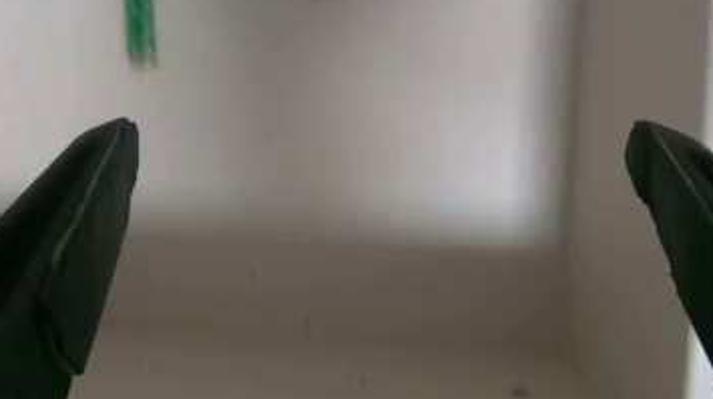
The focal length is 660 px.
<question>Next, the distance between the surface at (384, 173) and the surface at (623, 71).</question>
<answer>13.3 centimeters</answer>
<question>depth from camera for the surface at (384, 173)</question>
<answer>36.7 centimeters</answer>
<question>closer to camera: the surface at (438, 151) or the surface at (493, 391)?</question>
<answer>the surface at (493, 391)</answer>
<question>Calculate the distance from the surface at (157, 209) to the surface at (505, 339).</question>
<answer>20.6 centimeters</answer>
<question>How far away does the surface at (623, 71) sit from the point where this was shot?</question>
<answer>31.4 centimeters</answer>
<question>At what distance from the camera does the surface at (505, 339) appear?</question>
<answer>37.3 centimeters</answer>
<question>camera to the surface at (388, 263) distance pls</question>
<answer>36.9 centimeters</answer>
